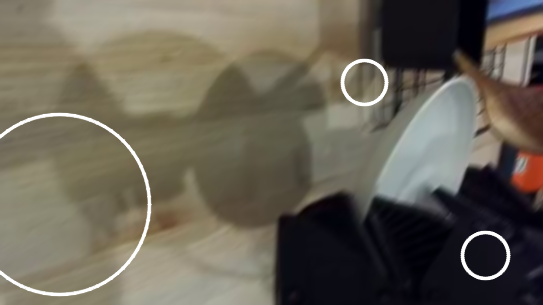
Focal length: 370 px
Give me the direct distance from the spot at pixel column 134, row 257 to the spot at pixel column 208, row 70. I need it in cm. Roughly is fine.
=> about 16 cm
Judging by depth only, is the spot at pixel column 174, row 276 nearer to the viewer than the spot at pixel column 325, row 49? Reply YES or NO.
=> YES
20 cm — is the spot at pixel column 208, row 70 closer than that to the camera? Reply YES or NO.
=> NO
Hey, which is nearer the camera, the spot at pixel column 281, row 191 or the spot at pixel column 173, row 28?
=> the spot at pixel column 173, row 28
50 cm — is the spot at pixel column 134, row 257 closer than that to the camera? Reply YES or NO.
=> YES
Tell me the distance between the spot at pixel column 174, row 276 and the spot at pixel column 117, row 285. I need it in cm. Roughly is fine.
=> about 5 cm
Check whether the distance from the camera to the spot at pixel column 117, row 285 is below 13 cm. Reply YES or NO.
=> NO
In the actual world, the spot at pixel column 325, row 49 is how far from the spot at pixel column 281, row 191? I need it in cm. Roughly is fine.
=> about 16 cm
